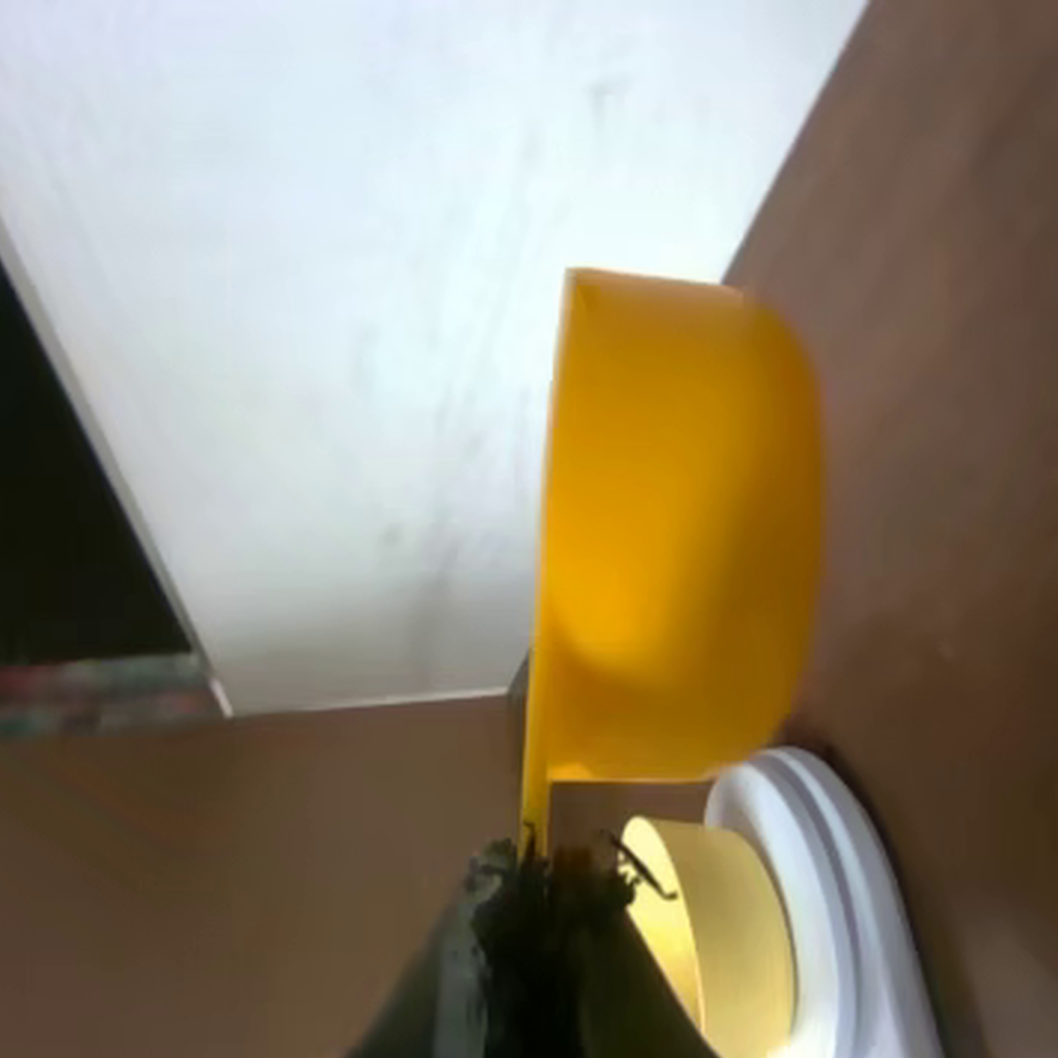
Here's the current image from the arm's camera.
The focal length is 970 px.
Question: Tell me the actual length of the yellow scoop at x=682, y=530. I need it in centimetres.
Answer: 5.3

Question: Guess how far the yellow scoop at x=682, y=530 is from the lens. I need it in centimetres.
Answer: 9.5

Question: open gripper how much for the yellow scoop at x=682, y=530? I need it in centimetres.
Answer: 2.8

